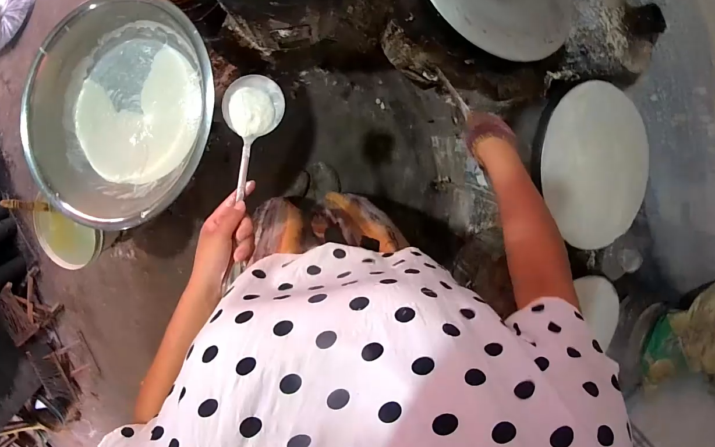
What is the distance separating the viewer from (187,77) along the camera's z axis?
0.758 metres

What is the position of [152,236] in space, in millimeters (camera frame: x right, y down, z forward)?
(-881, 68, 1359)

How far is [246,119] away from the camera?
492 mm

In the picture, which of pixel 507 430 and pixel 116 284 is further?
pixel 116 284

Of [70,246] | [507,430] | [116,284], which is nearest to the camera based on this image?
[507,430]

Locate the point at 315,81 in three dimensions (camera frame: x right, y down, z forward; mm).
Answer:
(-157, -540, 1272)

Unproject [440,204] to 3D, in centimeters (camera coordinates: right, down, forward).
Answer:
(34.3, -7.8, 144.6)

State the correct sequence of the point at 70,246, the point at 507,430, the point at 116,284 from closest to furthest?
the point at 507,430
the point at 70,246
the point at 116,284

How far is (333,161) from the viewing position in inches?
56.39

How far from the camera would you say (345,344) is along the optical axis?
0.879 ft

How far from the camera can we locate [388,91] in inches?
52.92

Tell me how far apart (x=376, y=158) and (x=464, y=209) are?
423 millimetres

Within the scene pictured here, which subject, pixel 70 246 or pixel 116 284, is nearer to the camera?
pixel 70 246

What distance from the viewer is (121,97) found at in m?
0.745

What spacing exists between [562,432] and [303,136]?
4.420 ft

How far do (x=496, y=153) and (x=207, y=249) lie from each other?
0.413 metres

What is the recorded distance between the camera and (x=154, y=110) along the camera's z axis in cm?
76.4

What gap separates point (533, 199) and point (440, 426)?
32.7cm

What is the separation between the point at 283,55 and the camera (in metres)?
1.161

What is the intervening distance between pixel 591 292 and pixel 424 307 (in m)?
0.636

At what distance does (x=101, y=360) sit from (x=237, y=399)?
204.5 centimetres

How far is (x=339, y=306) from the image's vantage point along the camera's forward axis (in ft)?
0.978
